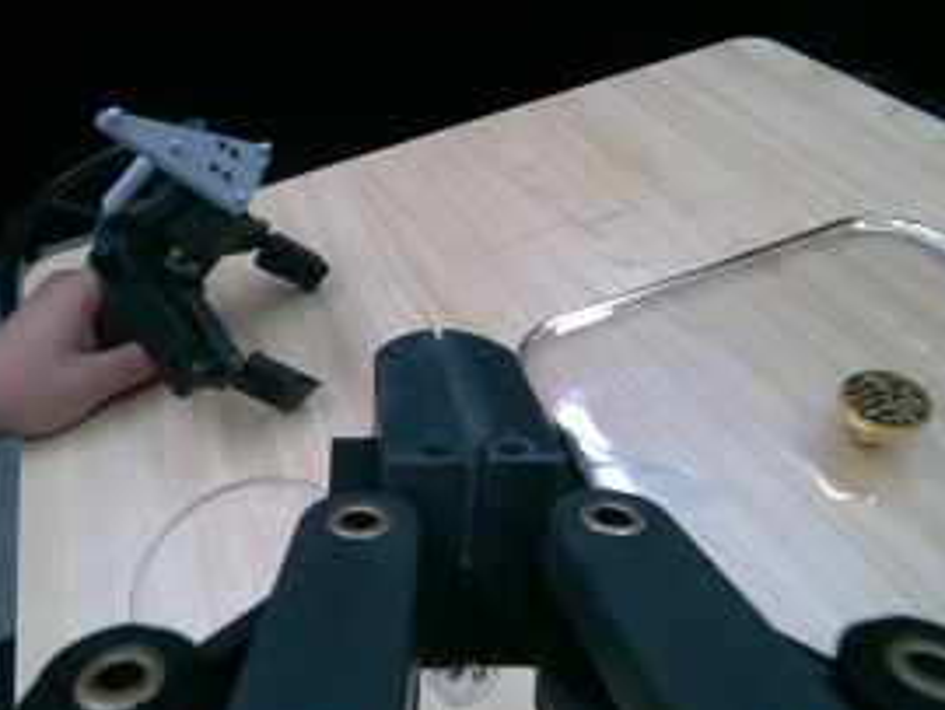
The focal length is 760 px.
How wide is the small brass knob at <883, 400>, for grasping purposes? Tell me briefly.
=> Approximately 34 mm.
